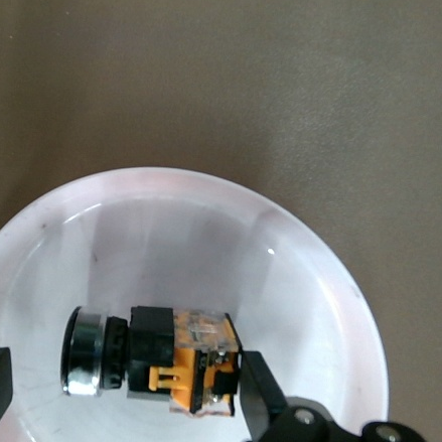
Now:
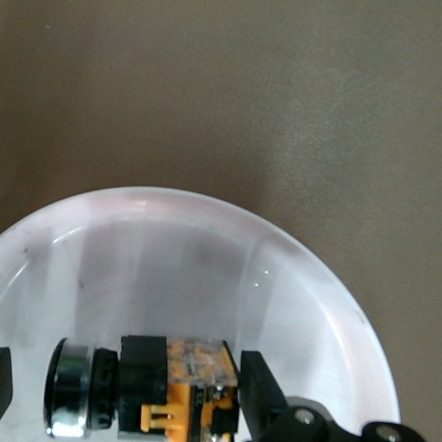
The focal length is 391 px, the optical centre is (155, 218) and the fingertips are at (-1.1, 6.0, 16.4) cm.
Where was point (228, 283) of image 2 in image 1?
[231, 259]
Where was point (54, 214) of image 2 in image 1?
[71, 193]
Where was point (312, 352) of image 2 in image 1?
[308, 324]
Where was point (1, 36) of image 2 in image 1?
[21, 22]
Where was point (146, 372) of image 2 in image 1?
[155, 338]
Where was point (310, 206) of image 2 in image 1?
[313, 189]
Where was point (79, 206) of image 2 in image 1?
[94, 185]
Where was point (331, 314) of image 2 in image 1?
[328, 290]
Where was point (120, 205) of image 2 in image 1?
[133, 185]
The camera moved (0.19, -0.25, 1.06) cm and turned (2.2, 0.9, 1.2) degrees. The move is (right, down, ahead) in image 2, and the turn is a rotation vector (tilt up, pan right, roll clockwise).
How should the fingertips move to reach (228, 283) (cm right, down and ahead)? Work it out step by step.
Match in image 1: (231, 259)
Lens distortion: small
Without the rotation = (231, 259) rotated by (-2.2, -0.9, -1.2) degrees = (226, 273)
Parallax in y = 273 - 283 = -10 px
Pixels from centre = 273 - 218 = 55 px
Depth = (focal length * move down - pixels from centre * move ahead) / parallax = (391 * (-0.25) - 55 * 1.06) / (-10) = (-97.75 - 58.3) / (-10) = -156.05 / (-10) = 15.6 cm
Right of the camera = (x - centre x) * depth / focal length = (228 - 155) * 15.6 / 391 = 2.9 cm
Down from the camera = (y - centre y) * depth / focal length = (283 - 218) * 15.6 / 391 = 2.6 cm
From the fingertips = (right, down, depth) - fingertips = (2.9, 2.6, 15.6) - (-1.1, 6.0, 16.4) = (4.0, -3.4, -0.8) cm
Is that point where the fingertips would close? no
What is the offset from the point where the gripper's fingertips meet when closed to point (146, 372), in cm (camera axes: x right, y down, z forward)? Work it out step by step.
Match in image 1: (155, 338)
Lens distortion: small
Without the rotation = (155, 338) rotated by (-2.2, -0.9, -1.2) degrees = (152, 355)
Parallax in y = 355 - 372 = -17 px
Pixels from centre = 355 - 218 = 137 px
Depth = (focal length * move down - pixels from centre * move ahead) / parallax = (391 * (-0.25) - 137 * 1.06) / (-17) = (-97.75 - 145.22) / (-17) = -242.97 / (-17) = 14.3 cm
Right of the camera = (x - centre x) * depth / focal length = (146 - 155) * 14.3 / 391 = -0.3 cm
Down from the camera = (y - centre y) * depth / focal length = (372 - 218) * 14.3 / 391 = 5.6 cm
From the fingertips = (right, down, depth) - fingertips = (-0.3, 5.6, 14.3) - (-1.1, 6.0, 16.4) = (0.8, -0.4, -2.1) cm
Is that point where the fingertips would close? yes
